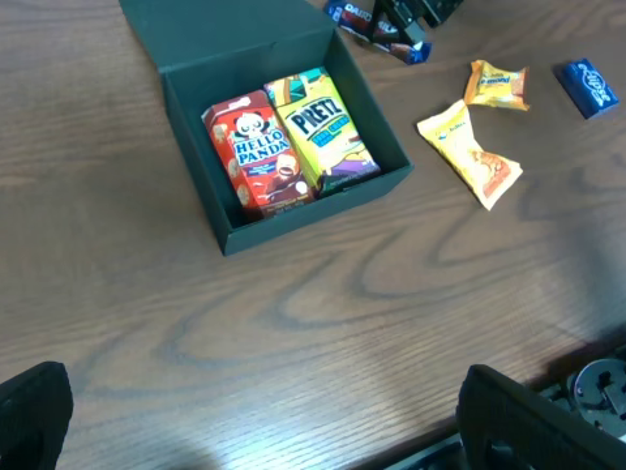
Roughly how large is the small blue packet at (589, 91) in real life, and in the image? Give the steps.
True size ≈ 8.0 cm
Endpoints: (569, 62), (604, 112)
Size in pixels = √((604 − 569)² + (112 − 62)²) = 61 px
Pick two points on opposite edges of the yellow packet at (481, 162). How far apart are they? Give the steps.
True size ≈ 11.9 cm
Endpoints: (439, 114), (505, 189)
Size in pixels = √((505 − 439)² + (189 − 114)²) = 100 px
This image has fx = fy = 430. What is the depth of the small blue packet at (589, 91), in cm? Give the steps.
Depth = focal length × true size / size in pixels = 430 × 8.0 / 61 = 56.4 cm
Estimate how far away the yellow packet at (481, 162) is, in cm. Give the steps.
Depth = focal length × true size / size in pixels = 430 × 11.9 / 100 = 51.2 cm
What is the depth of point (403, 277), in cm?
46.7
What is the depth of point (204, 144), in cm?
48.4
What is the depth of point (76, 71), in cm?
49.4
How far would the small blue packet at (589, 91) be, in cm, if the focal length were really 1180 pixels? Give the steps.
Depth = focal length × true size / size in pixels = 1180 × 8.0 / 61 = 154.8 cm
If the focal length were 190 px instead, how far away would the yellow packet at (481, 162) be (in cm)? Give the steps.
Depth = focal length × true size / size in pixels = 190 × 11.9 / 100 = 22.6 cm
